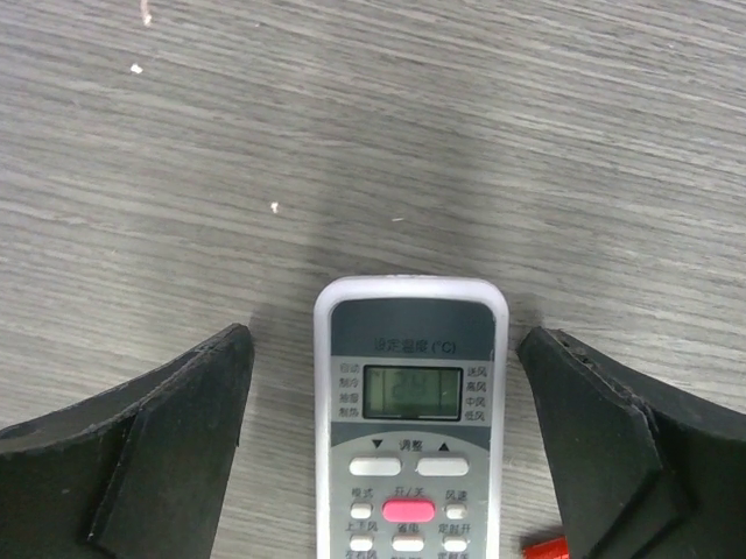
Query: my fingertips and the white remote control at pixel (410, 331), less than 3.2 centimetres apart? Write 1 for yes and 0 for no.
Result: 1
